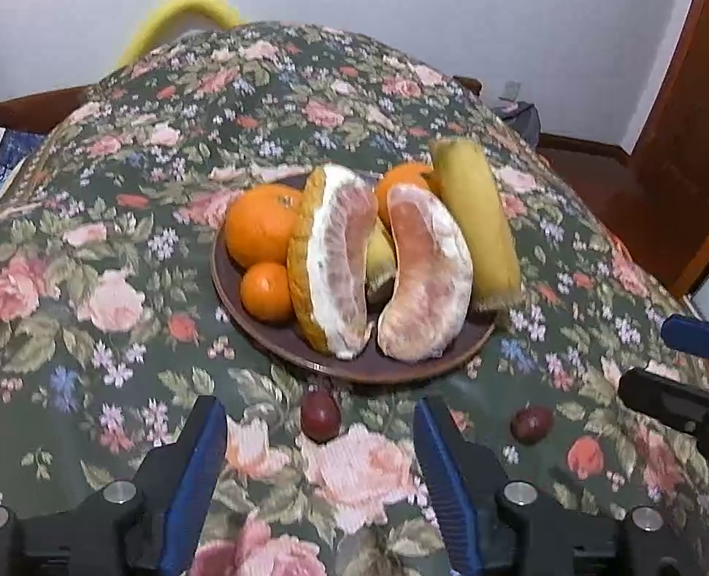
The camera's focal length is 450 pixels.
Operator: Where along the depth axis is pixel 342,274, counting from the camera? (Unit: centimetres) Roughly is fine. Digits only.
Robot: 25
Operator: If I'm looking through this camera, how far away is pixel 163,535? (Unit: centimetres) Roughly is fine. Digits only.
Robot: 7
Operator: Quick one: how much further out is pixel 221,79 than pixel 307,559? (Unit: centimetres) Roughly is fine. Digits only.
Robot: 35
